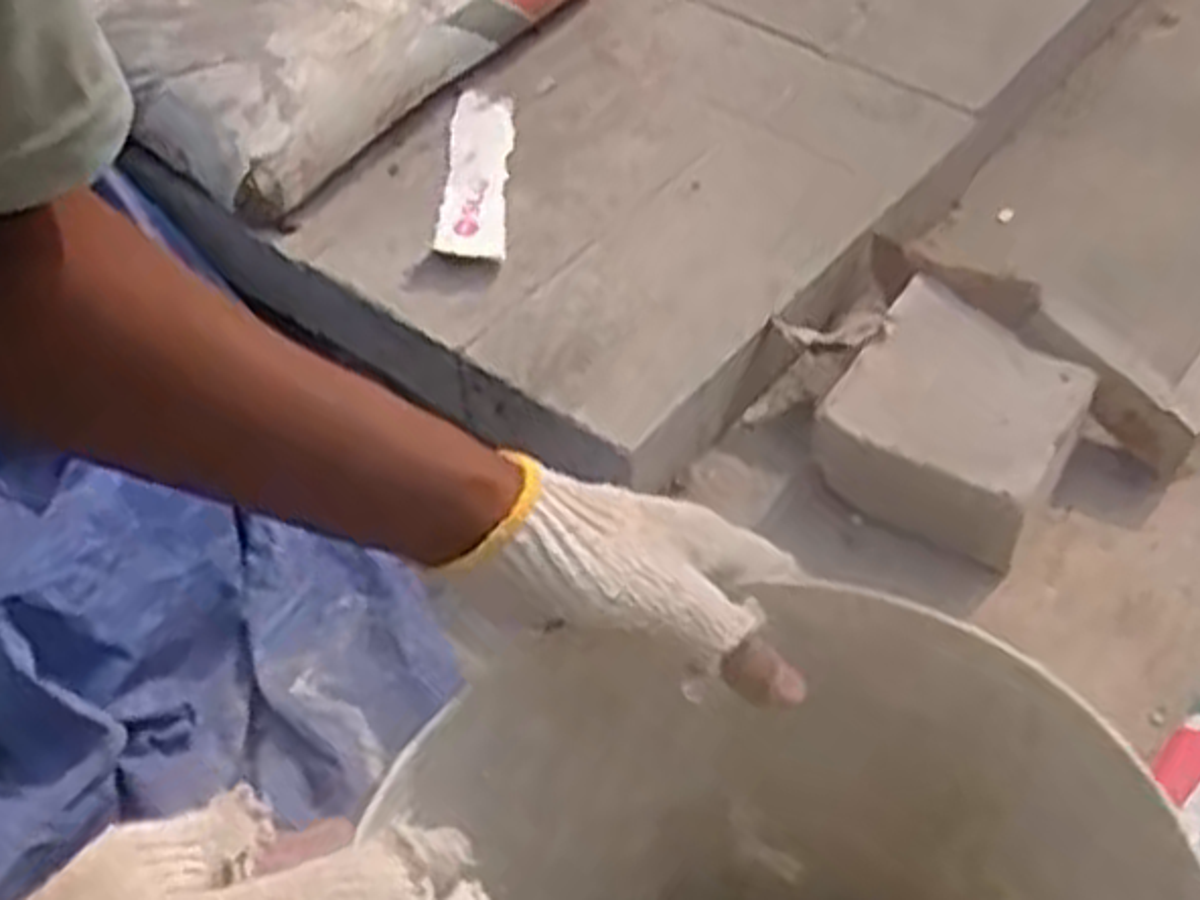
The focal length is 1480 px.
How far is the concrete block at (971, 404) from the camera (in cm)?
135.1
